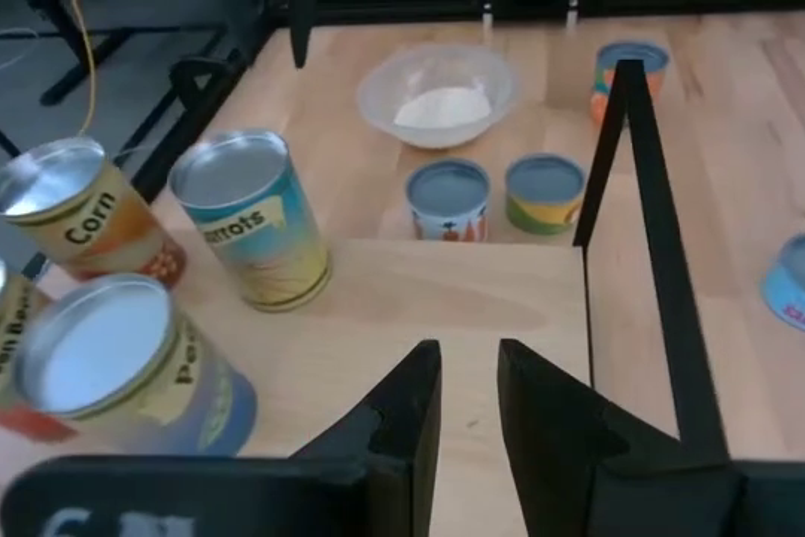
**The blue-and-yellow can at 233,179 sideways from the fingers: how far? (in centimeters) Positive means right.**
-11.4

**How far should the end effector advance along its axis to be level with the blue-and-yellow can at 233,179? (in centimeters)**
16.8

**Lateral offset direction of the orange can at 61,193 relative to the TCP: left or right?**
left

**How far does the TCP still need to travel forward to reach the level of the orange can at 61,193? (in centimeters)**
17.0

